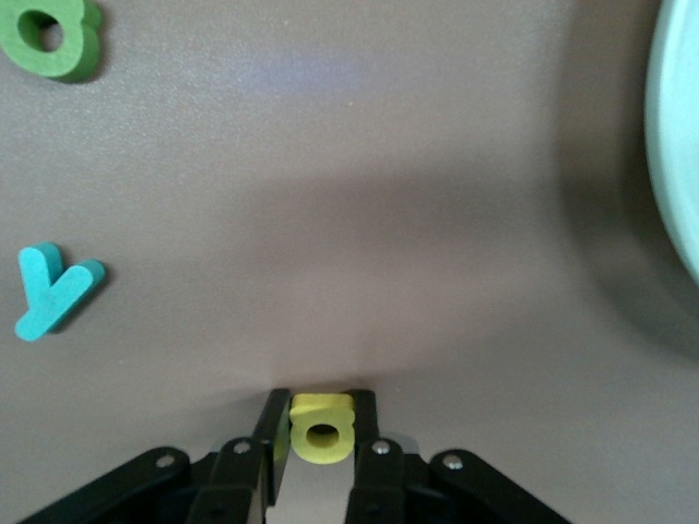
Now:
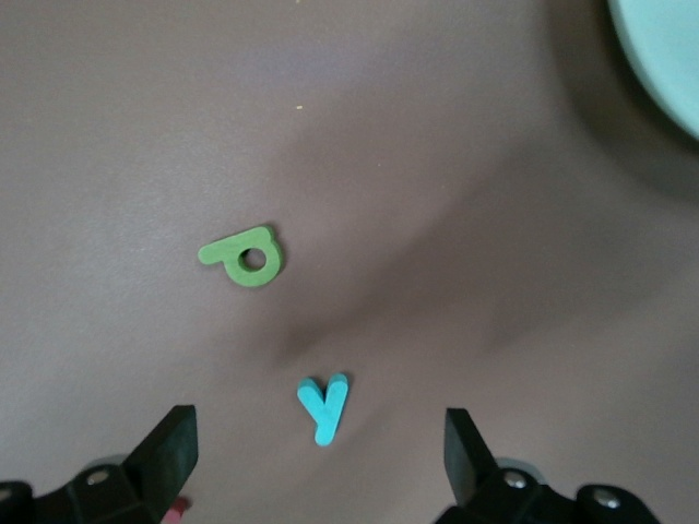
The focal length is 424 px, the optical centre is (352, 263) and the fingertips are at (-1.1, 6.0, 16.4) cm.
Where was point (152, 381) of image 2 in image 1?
out of view
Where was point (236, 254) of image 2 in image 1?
[20, 8]
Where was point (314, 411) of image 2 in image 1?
[32, 288]
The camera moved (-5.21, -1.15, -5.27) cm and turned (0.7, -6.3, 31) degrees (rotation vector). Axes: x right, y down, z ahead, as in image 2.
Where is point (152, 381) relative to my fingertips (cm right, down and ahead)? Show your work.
Match in image 1: out of view, so can't triangulate
Depth: about 19.9 cm
Right of the camera = (x - centre x) * depth / focal length = (152 - 352) * 19.9 / 424 = -9.4 cm
Down from the camera = (y - centre y) * depth / focal length = (381 - 263) * 19.9 / 424 = 5.5 cm
Offset = (right, down, depth) - fingertips = (-9.4, 5.5, 19.9) - (-1.1, 6.0, 16.4) = (-8.3, -0.5, 3.5) cm
Between the fingers? no
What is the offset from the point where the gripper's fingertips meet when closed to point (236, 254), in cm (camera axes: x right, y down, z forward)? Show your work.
Match in image 1: (20, 8)
Lens distortion: small
Without the rotation = (20, 8) rotated by (-0.7, 6.3, -31) degrees = (17, 213)
Parallax in x = 17 - 236 = -219 px
Pixels from centre = 17 - 352 = -335 px
Depth = (focal length * move right - pixels from centre * move ahead) / parallax = (424 * (-5.21) - (-335) * (-5.27)) / (-219) = (-2209.04 - 1765.45) / (-219) = -3974.49 / (-219) = 18.1 cm
Right of the camera = (x - centre x) * depth / focal length = (236 - 352) * 18.1 / 424 = -5.0 cm
Down from the camera = (y - centre y) * depth / focal length = (254 - 263) * 18.1 / 424 = -0.4 cm
Offset = (right, down, depth) - fingertips = (-5.0, -0.4, 18.1) - (-1.1, 6.0, 16.4) = (-3.9, -6.4, 1.7) cm
Between the fingers? no
